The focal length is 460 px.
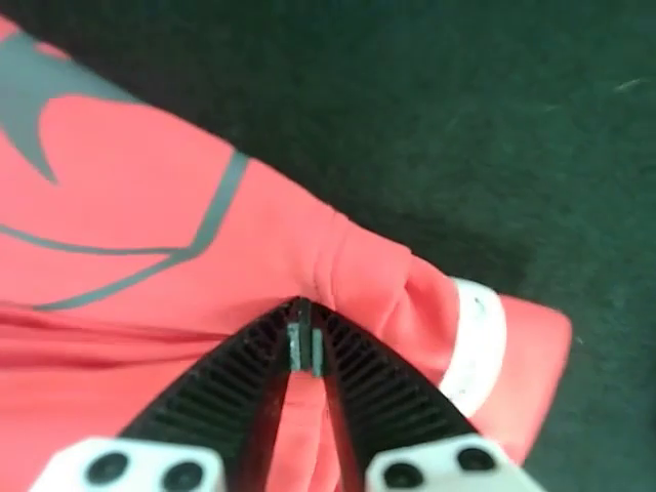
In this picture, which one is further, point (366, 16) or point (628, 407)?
point (628, 407)

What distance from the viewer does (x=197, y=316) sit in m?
0.122

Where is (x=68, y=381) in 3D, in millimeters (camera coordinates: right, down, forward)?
(-73, 36, 125)

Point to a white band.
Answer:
(477, 339)

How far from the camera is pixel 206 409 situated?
0.088 meters

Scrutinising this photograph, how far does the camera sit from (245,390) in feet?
0.308

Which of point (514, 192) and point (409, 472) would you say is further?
point (514, 192)

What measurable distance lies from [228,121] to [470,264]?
69 mm

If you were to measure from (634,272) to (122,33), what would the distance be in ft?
0.441

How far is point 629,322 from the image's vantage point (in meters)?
0.125

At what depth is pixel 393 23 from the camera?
0.322 feet

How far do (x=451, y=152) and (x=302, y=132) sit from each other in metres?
0.035

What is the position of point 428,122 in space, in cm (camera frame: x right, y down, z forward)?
(2.0, -2.8, 10.6)

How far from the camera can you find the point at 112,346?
0.124 meters

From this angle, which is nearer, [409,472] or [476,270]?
[409,472]

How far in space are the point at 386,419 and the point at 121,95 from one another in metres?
0.089

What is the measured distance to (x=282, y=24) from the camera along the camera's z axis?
0.098 m

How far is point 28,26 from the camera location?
0.322 ft
